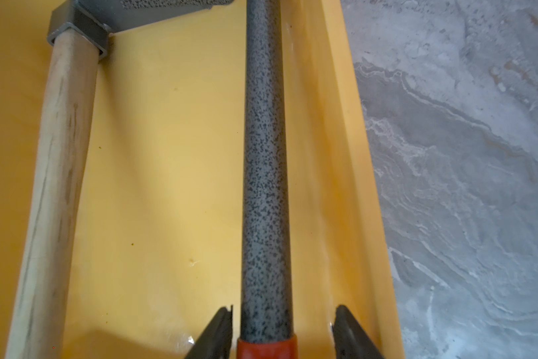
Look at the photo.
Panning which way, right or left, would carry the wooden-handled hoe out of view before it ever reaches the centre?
right
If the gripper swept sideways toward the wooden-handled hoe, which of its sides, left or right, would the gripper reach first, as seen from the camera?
right
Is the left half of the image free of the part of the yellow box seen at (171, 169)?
no
